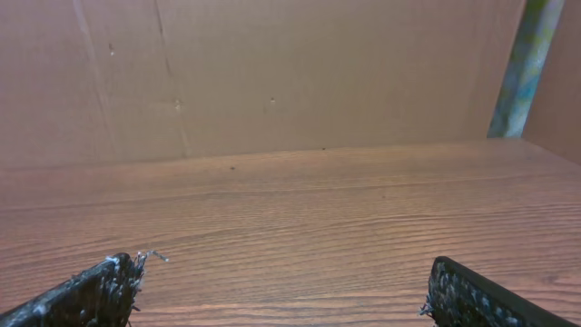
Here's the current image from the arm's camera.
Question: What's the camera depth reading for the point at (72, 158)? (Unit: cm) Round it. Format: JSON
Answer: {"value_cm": 63}

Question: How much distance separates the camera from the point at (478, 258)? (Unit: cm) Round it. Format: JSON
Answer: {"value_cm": 33}

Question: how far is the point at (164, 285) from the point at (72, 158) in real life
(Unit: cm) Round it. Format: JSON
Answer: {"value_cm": 47}

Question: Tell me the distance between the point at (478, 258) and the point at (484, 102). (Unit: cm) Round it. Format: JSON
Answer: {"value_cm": 41}

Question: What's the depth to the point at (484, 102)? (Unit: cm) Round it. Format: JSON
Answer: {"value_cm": 61}

